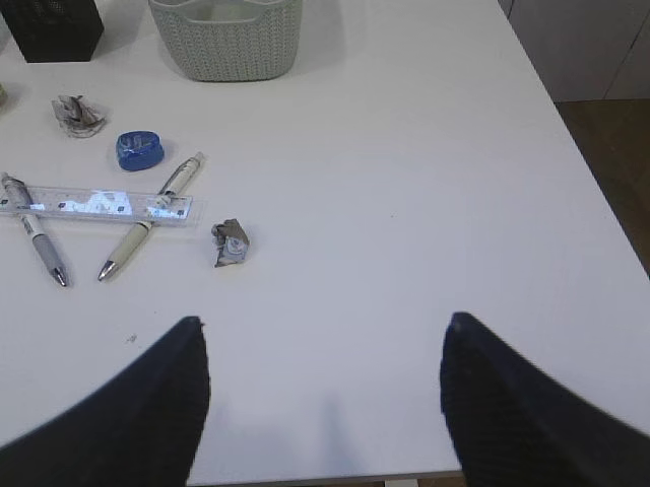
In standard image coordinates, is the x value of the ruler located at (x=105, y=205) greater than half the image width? No.
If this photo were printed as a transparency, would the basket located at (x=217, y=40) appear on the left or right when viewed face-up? Left.
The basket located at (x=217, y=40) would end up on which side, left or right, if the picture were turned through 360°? Left.
